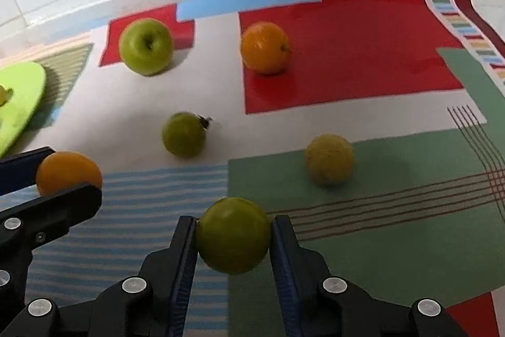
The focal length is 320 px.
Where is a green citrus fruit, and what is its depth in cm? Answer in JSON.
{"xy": [233, 242], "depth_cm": 10.7}
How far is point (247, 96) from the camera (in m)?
0.237
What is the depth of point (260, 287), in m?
0.141
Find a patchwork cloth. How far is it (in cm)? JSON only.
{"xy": [359, 93], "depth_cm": 21.9}
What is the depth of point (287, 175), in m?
0.184
